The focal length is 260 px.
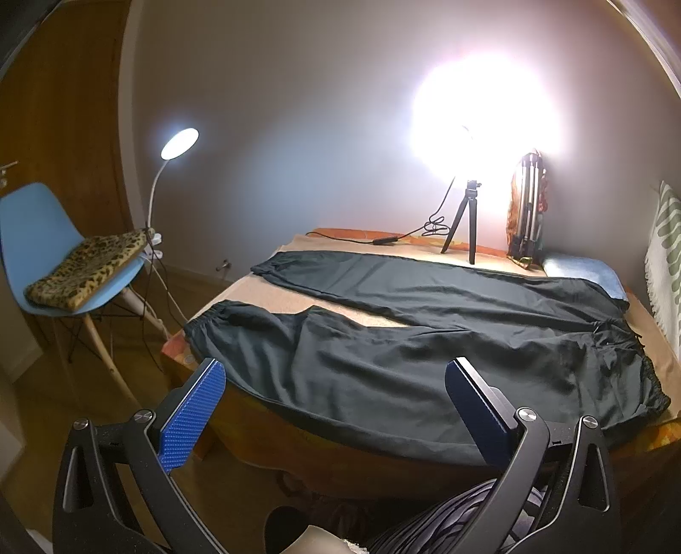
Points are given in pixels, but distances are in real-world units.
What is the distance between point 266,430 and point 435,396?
0.228 meters

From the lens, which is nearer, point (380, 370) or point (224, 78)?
point (380, 370)

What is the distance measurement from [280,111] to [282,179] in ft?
0.765

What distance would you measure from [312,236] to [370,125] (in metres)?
0.369

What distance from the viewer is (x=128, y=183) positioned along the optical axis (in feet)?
3.740

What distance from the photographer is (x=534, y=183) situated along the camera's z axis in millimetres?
482

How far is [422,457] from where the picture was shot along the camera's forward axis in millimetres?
200

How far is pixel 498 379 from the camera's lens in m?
0.275

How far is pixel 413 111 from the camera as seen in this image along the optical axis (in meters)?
0.560

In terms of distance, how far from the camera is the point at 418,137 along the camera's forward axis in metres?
0.591

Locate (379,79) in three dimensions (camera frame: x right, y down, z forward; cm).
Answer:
(11.8, -55.2, 54.8)

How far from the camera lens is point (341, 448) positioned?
255 millimetres

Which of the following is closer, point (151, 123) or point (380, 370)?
point (380, 370)

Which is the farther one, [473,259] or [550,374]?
[473,259]

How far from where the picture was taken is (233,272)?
1.133 m

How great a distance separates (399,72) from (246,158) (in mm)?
594

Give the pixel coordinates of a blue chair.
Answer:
(47, 239)

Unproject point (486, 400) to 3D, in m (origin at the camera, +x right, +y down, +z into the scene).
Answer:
(0.052, 0.041, 0.074)
